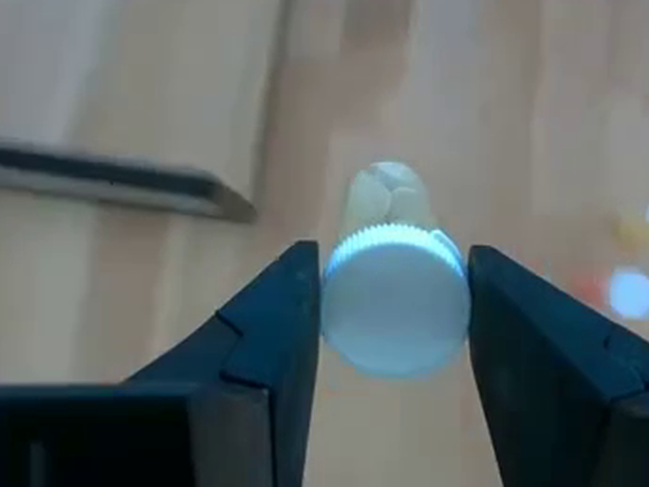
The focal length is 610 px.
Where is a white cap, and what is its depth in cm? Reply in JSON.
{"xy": [397, 287], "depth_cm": 9.6}
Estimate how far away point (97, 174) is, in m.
0.357
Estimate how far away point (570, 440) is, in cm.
6.6
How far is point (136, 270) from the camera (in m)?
0.397
